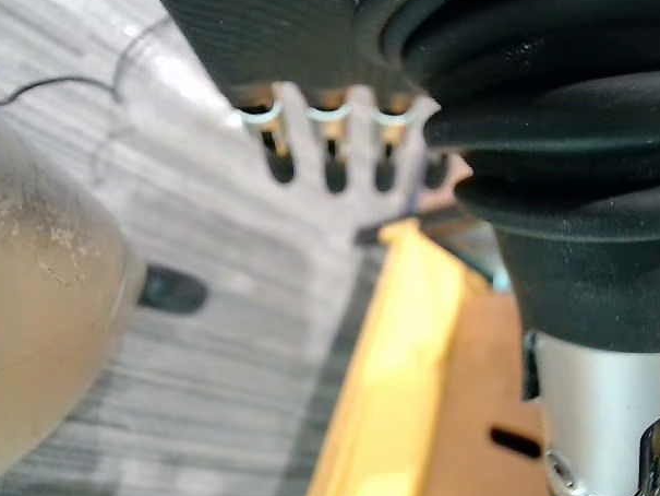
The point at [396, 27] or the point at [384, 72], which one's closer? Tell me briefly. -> The nearer one is the point at [396, 27].
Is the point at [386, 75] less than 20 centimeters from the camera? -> yes
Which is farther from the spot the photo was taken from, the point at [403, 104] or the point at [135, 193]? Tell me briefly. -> The point at [135, 193].
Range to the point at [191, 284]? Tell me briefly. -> 56.6 centimeters or so.
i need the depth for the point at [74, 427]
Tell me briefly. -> It's roughly 46.6 centimeters from the lens.
